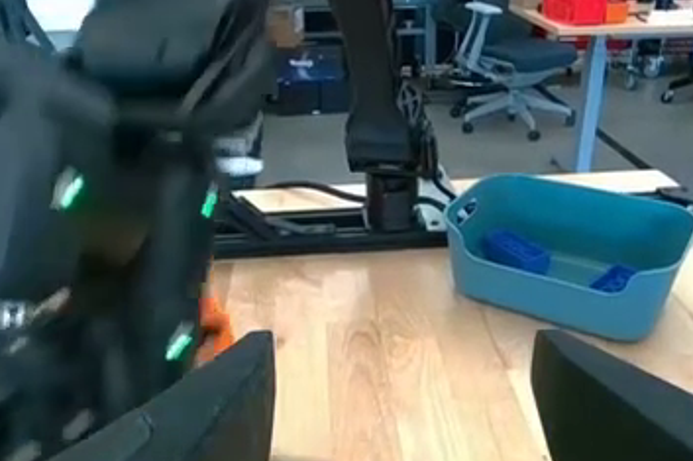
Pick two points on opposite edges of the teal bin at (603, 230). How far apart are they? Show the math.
Actual size ≈ 19.4 cm
Opposite edges: (447, 223), (671, 279)
Size in pixels = √((671 - 447)² + (279 - 223)²) = 231 px
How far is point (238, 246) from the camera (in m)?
0.68
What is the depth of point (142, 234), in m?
0.23
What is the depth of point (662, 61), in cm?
437.3
